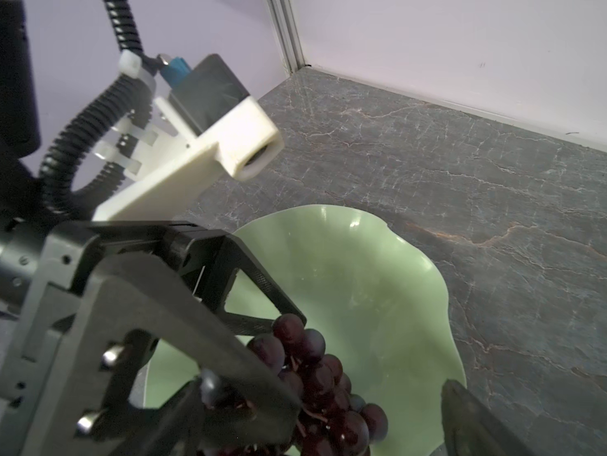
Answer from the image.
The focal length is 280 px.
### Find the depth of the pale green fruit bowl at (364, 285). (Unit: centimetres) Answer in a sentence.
The camera is 25.2 centimetres from the pale green fruit bowl.

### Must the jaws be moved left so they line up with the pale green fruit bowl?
No.

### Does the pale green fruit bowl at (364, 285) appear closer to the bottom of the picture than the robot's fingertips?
No.

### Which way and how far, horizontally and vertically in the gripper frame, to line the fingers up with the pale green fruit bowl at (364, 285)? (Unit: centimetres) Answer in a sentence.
The alignment correction needed for the pale green fruit bowl at (364, 285) in the gripper's own frame is 4.3 centimetres right and 6.2 centimetres down.

